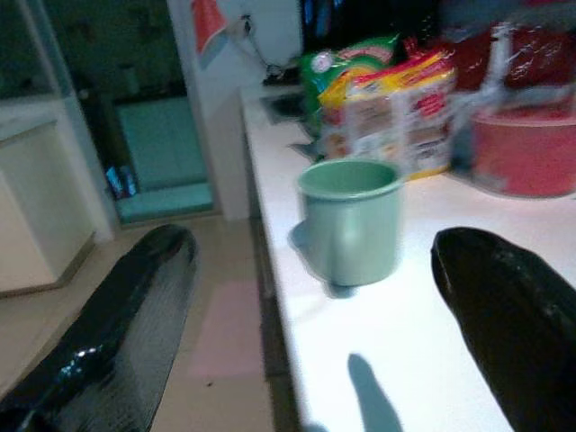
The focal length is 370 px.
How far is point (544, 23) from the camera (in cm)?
44.3
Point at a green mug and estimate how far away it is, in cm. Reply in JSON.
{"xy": [351, 195], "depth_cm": 24.2}
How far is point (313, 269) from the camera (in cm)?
29.7
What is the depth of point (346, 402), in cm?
18.8
